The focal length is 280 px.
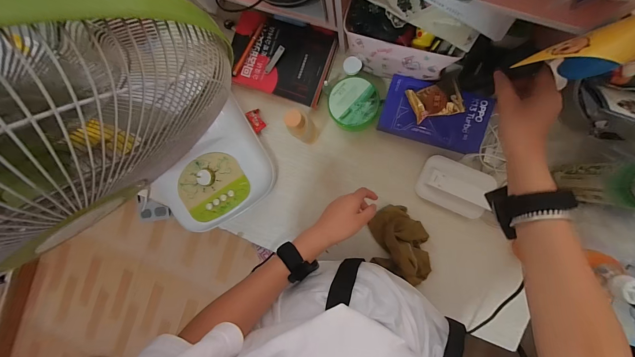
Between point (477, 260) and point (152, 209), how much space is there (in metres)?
1.459

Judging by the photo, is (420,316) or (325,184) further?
(325,184)

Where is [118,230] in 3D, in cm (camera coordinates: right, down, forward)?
(-106.8, 27.9, 152.0)

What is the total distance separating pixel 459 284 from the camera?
57.7 centimetres

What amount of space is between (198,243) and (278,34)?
117.5cm

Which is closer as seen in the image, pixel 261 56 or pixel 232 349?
pixel 232 349

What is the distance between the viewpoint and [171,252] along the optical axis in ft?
4.818

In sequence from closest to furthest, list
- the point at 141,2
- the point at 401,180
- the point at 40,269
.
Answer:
the point at 141,2 < the point at 401,180 < the point at 40,269

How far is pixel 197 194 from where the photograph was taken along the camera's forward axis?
58.8 cm

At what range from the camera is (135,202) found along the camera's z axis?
149.5 centimetres

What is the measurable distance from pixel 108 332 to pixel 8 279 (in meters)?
0.565

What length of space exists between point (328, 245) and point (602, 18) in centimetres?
39.9

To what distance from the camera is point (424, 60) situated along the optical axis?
0.455m

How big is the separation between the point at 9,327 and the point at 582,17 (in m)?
2.525

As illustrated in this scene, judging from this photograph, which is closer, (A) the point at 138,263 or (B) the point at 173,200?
(B) the point at 173,200

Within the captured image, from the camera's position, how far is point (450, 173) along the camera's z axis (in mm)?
523

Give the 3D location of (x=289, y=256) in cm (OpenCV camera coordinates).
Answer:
(-3.9, 10.7, 38.9)

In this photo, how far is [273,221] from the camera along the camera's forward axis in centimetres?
61.2

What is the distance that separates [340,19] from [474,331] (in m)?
0.624

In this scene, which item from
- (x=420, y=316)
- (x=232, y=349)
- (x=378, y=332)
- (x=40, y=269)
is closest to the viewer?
(x=232, y=349)

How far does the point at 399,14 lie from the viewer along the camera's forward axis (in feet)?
1.373

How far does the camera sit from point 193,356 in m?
0.222

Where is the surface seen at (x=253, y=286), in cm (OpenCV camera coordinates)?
(-8.2, 13.9, 36.4)
